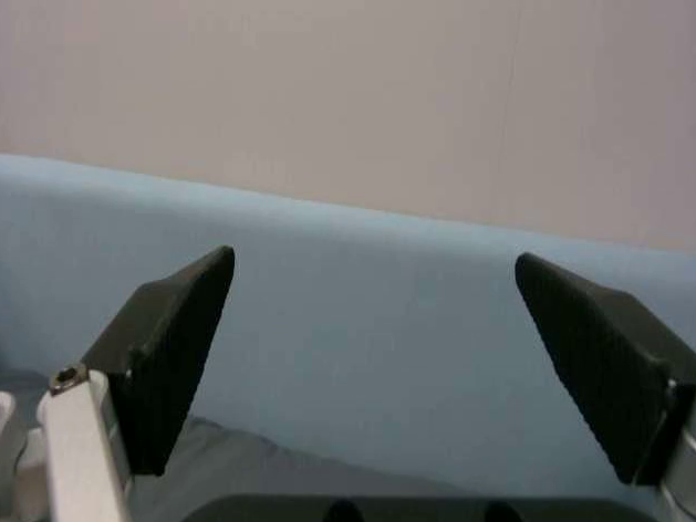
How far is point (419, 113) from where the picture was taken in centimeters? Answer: 67.0 cm.
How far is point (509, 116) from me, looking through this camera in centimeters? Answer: 64.8 cm.
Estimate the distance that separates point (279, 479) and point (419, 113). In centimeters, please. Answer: 55.0 cm.
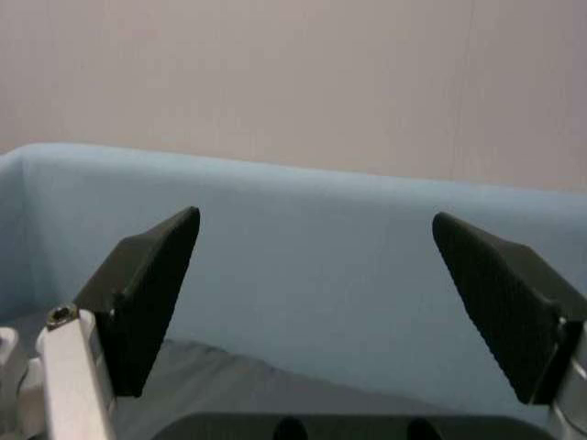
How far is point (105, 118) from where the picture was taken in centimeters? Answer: 85.5 cm.
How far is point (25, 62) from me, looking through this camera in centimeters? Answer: 89.1 cm.
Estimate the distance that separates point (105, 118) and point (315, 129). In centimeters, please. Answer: 61.3 cm.
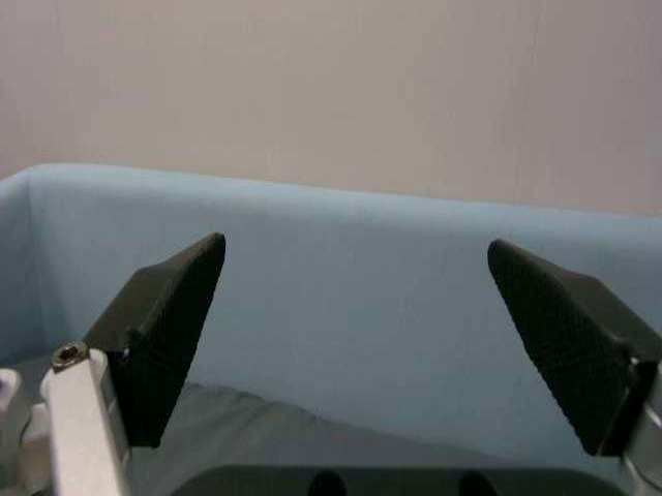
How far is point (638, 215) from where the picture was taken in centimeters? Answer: 62.1 cm.
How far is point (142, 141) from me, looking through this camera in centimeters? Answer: 84.3 cm.
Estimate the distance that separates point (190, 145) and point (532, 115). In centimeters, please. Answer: 74.1 cm.
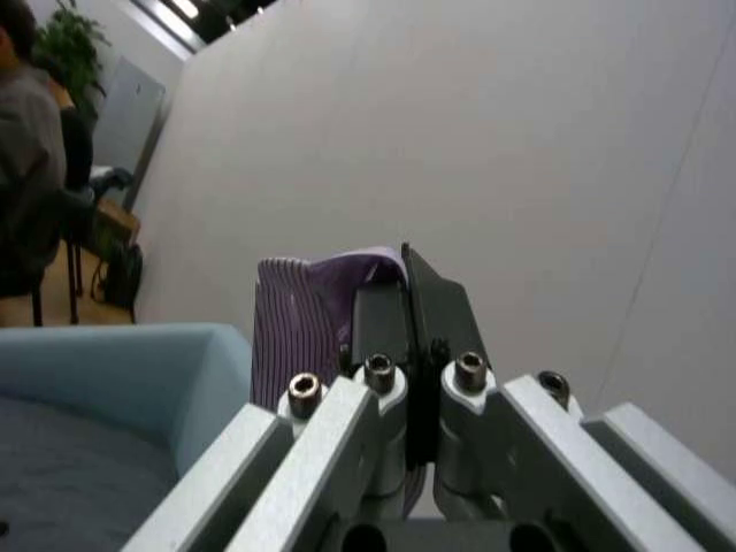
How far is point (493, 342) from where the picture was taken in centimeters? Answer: 68.4 cm.
